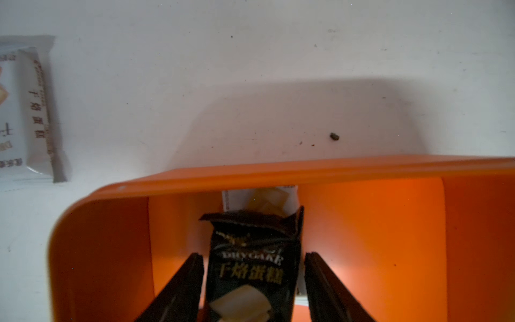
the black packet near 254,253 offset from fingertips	left 0.0 centimetres; up 1.5 centimetres; back 0.7 centimetres
